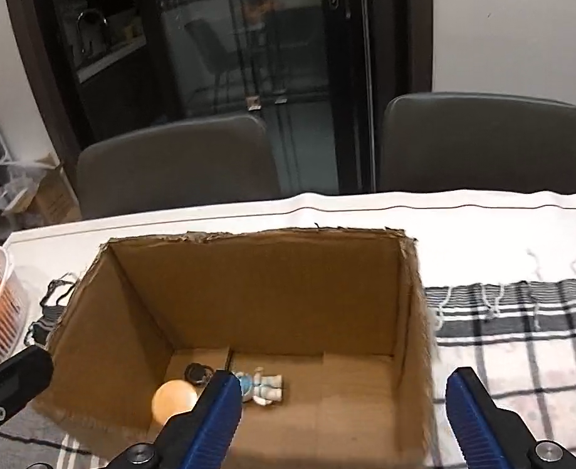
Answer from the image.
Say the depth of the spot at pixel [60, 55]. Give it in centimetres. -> approx. 138.4 cm
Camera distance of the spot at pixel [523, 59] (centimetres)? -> approx. 105.5 cm
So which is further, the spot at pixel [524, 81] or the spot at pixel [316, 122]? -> the spot at pixel [316, 122]
